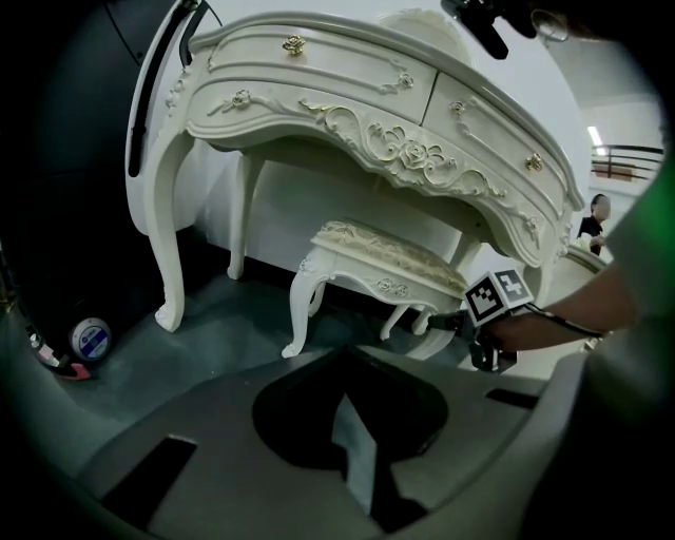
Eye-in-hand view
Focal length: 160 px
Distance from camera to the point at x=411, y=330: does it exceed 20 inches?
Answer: yes
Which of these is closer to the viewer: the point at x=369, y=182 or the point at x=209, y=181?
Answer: It's the point at x=369, y=182.
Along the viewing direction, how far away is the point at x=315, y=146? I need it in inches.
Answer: Depth: 16 inches.
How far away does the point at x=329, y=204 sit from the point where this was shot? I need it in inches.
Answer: Depth: 24 inches.
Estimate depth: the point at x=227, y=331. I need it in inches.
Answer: The depth is 17 inches.
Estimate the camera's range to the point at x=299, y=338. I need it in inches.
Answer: 16 inches, roughly.
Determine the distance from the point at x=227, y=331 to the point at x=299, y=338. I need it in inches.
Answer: Roughly 10 inches in a straight line.
